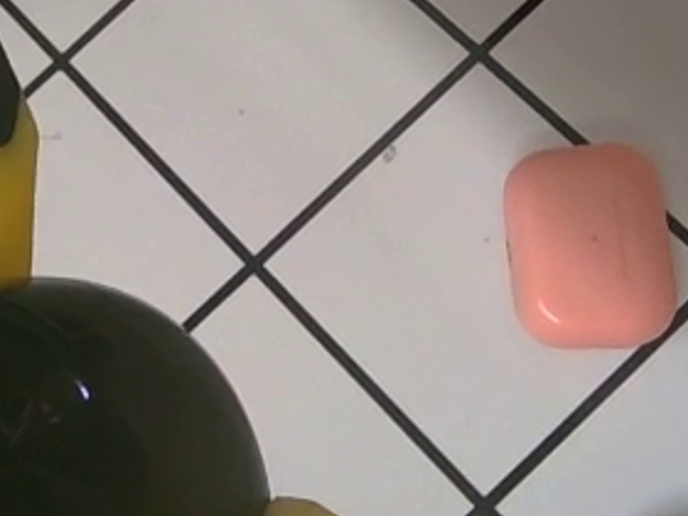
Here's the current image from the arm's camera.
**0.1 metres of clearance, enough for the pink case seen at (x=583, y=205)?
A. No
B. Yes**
B

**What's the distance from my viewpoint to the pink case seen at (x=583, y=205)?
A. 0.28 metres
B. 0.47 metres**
A

